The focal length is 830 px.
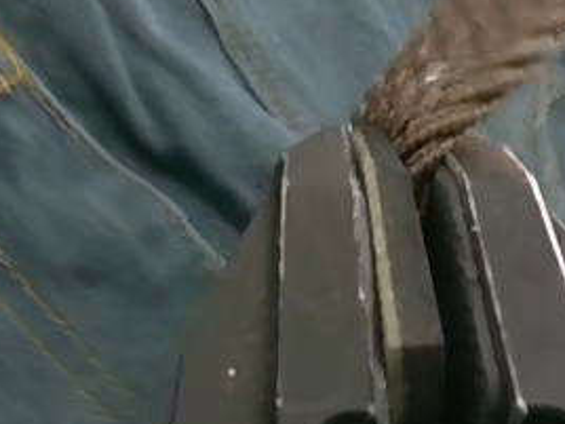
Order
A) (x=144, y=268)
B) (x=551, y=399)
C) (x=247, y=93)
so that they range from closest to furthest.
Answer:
(x=551, y=399)
(x=144, y=268)
(x=247, y=93)

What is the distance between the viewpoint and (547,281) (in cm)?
6.6

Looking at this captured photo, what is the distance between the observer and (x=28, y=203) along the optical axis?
185 millimetres

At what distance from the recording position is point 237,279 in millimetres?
69

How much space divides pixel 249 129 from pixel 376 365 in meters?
0.170

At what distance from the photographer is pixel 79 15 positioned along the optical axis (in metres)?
0.219

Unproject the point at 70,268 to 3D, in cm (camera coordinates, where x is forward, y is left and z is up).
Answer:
(18.3, 4.5, -1.2)

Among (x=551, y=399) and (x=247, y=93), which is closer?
(x=551, y=399)

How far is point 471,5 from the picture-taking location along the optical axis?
81mm

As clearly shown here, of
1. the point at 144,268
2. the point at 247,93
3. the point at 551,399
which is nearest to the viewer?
the point at 551,399

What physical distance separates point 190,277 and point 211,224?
0.017 m

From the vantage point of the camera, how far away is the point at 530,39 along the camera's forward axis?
0.268 feet

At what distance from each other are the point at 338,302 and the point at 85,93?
0.157 metres

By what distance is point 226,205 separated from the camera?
212 mm

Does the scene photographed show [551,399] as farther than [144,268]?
No

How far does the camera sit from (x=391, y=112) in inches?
3.28

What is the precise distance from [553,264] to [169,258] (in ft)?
0.453

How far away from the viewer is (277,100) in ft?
0.801

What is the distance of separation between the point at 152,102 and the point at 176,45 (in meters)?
0.023

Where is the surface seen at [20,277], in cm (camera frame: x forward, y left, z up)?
(17.9, 5.4, -1.3)

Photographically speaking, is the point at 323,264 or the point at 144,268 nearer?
the point at 323,264

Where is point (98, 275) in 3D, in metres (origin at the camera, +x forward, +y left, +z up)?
(0.185, 0.039, -0.013)

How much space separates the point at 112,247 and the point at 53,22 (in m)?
0.065
